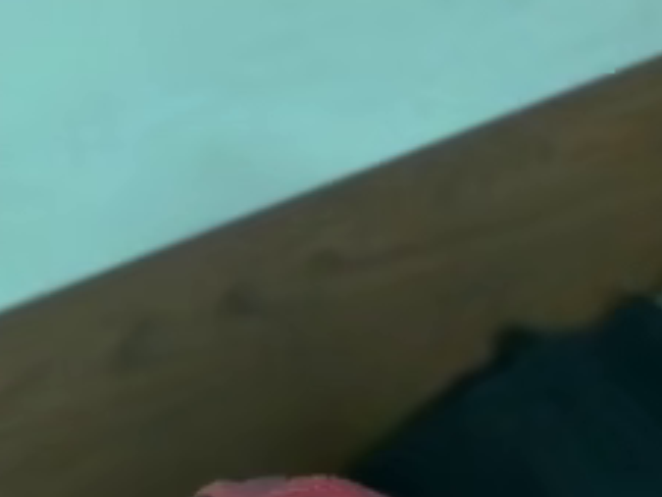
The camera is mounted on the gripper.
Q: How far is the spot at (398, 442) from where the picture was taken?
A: 614 millimeters
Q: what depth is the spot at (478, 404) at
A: 612 millimeters
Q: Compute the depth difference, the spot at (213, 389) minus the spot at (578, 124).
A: -121 millimeters
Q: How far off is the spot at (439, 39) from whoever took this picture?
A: 723 millimeters
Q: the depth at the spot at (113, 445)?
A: 654 millimeters
